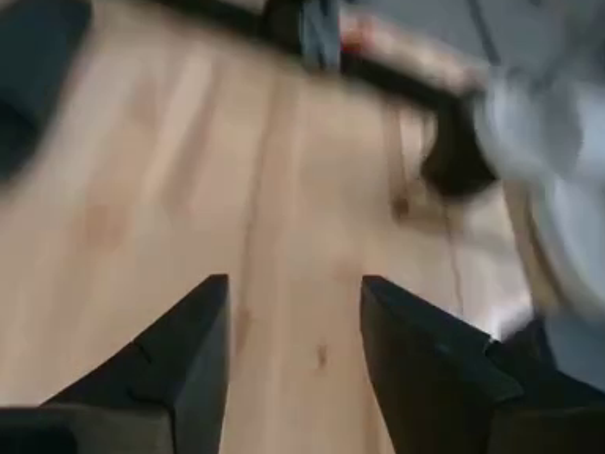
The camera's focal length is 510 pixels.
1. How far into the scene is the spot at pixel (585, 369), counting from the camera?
283 millimetres.
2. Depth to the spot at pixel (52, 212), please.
371 millimetres.
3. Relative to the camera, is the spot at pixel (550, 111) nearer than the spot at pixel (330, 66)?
Yes.
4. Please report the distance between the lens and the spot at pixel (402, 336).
85 millimetres.
